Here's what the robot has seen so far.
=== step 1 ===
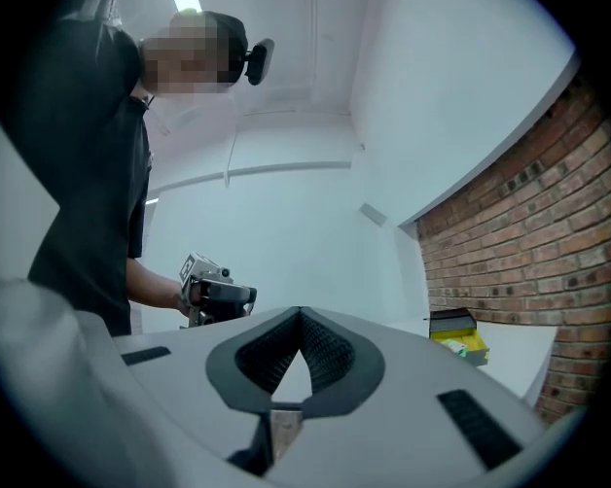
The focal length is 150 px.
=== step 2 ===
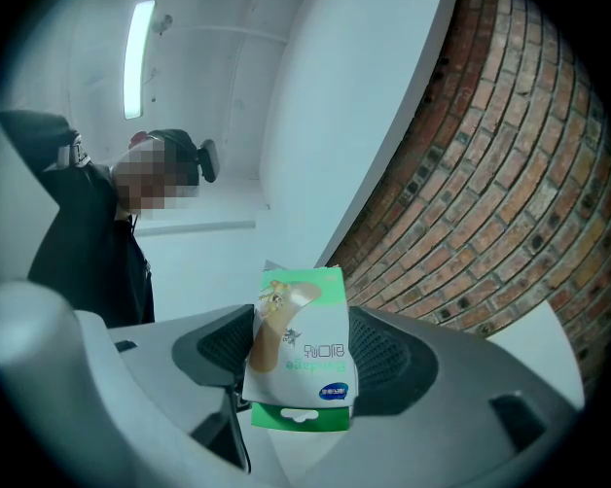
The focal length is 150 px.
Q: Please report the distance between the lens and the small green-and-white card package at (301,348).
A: Roughly 3.3in.
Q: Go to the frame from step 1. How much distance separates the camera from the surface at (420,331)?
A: Roughly 23.7in.
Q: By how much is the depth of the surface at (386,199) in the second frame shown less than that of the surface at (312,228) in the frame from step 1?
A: 25.2in.
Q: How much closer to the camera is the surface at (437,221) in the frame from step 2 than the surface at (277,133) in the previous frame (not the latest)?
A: 41.7in.
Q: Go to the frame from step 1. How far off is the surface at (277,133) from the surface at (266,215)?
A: Roughly 42.2in.
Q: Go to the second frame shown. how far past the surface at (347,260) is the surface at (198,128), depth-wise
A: Roughly 16.8in.
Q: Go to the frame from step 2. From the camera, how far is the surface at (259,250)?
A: Roughly 48.3in.
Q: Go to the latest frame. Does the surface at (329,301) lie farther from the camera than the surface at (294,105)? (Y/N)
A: N.
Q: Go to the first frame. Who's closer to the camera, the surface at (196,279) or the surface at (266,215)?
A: The surface at (196,279).
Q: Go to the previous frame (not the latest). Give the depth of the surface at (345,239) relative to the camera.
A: Roughly 46.3in.
